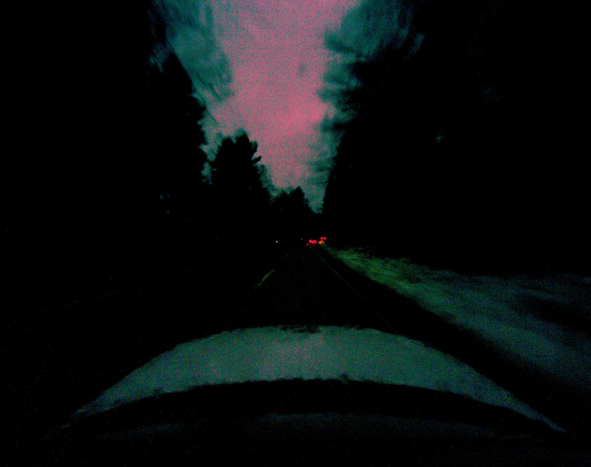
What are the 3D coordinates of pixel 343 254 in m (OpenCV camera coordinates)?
(4.32, 1.80, 20.48)

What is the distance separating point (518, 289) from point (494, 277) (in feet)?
5.86

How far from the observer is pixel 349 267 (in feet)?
37.2

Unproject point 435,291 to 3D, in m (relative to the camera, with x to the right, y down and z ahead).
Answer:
(3.91, 1.58, 6.41)

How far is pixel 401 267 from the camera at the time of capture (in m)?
11.1

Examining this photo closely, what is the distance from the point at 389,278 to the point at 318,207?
4671 cm

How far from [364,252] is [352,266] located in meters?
7.59

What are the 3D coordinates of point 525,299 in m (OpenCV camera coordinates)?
(4.55, 1.26, 4.55)

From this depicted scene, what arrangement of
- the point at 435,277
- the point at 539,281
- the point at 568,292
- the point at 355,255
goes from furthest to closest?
the point at 355,255 → the point at 435,277 → the point at 539,281 → the point at 568,292

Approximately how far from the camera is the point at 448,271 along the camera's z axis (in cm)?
853

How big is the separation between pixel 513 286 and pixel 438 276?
3226 millimetres

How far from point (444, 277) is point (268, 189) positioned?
54.8 metres

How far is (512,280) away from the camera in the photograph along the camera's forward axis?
5.60 meters

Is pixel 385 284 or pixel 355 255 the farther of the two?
pixel 355 255

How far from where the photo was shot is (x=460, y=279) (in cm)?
731

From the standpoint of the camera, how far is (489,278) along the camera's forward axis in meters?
6.56

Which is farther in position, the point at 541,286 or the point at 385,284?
the point at 385,284

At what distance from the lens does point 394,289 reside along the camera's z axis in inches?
269

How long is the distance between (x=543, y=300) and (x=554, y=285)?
471mm

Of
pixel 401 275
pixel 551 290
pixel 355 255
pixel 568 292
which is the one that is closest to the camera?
pixel 568 292

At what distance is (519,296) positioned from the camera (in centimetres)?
471

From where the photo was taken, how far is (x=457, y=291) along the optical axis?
20.8ft

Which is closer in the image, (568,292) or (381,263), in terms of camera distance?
(568,292)
